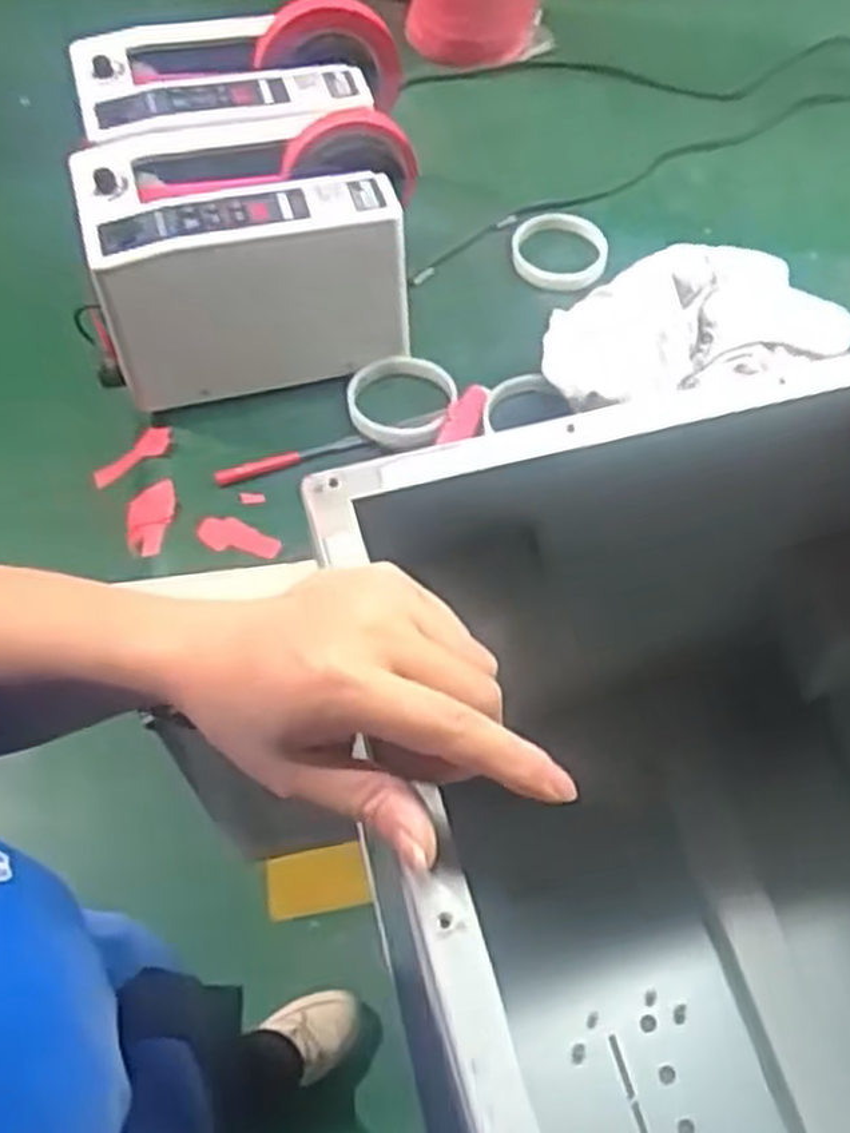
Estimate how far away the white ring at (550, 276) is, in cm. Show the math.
Edges: (510, 251), (609, 251)
Physical size ≈ 8.9 cm
Size in pixels = 609 - 510 = 99 px
Focal length ≈ 1020 px
Distance = focal length · physical size / size in pixels = 1020 · 8.9 / 99 = 91.7 cm
